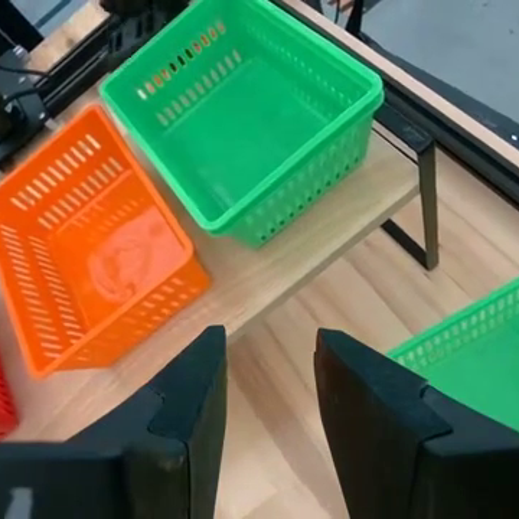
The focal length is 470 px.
If the robot picked up the orange basket at (98, 268), would it need to carry it left or right to reach the green basket at (242, 101)?
A: left B: right
B
On the screen, to get to the orange basket at (98, 268), which vertical direction does the green basket at (242, 101) need to take?
A: down B: up
A
